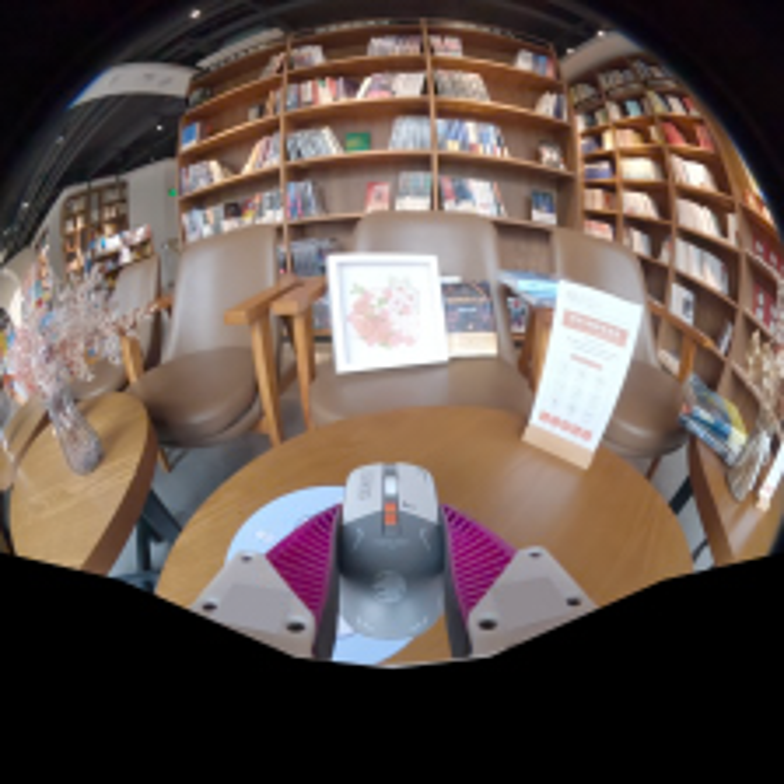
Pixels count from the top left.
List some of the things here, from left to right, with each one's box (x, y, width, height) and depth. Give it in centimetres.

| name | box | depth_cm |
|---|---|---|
| brown leather chair | [126, 224, 168, 224] | 74.0 |
| brown leather chair | [308, 214, 224, 210] | 83.6 |
| white framed floral picture | [326, 252, 122, 122] | 74.9 |
| book | [343, 133, 28, 21] | 138.8 |
| book | [364, 182, 28, 32] | 163.3 |
| book | [441, 280, 56, 77] | 80.6 |
| book | [497, 270, 59, 38] | 59.4 |
| white sign with stand | [522, 280, 122, 189] | 28.4 |
| book | [532, 189, 24, 35] | 143.2 |
| brown leather chair | [553, 228, 133, 244] | 55.4 |

